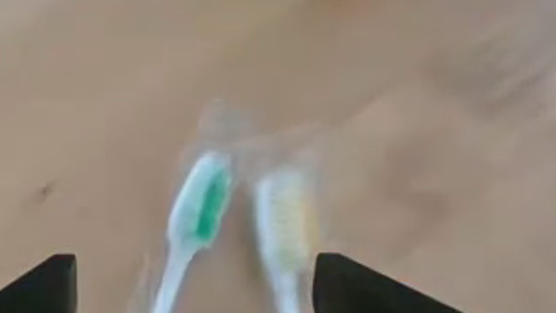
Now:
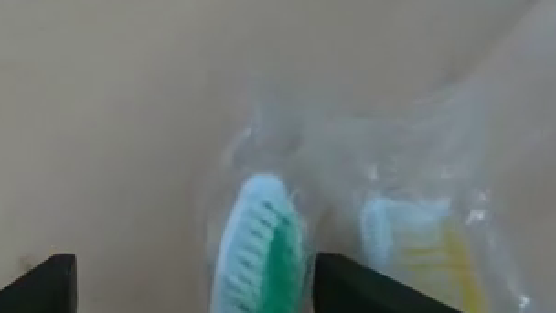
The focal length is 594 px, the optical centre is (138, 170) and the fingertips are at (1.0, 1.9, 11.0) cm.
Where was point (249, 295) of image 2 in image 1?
[189, 211]
